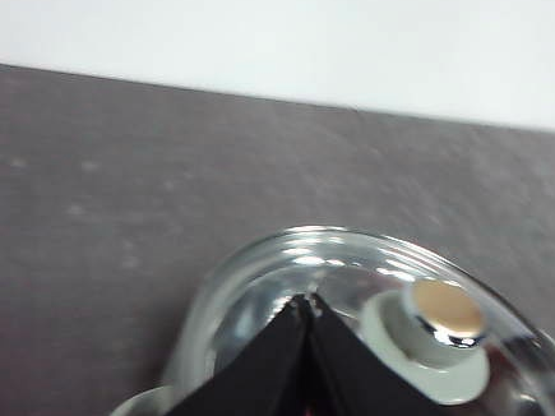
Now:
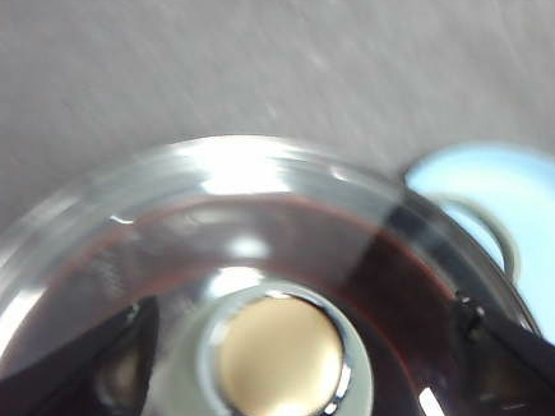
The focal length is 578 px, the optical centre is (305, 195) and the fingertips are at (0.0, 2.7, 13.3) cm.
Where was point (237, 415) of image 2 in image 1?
[427, 324]
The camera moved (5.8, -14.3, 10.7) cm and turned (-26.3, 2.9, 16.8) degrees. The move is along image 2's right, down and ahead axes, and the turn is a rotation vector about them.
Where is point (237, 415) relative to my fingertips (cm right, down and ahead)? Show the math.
Match in image 1: (427, 324)
Lens distortion: small
Without the rotation = (427, 324) rotated by (26.3, -2.9, -16.8) degrees = (391, 20)
Disparity in y = 20 - 415 = -395 px
Pixels from centre = 20 - 195 = -175 px
Depth = (focal length · move down - pixels from centre · move ahead) / disparity = (578 · (-14.3) - (-175) · 10.7) / (-395) = (-8265.4 - (-1872.5)) / (-395) = -6392.9 / (-395) = 16.2 cm
Right of the camera = (x - centre x) · depth / focal length = (237 - 305) · 16.2 / 578 = -1.9 cm
Down from the camera = (y - centre y) · depth / focal length = (415 - 195) · 16.2 / 578 = 6.2 cm
Offset = (right, down, depth) - fingertips = (-1.9, 6.2, 16.2) - (0.0, 2.7, 13.3) = (-1.9, 3.5, 2.9) cm
Is that point where the fingertips would close? no
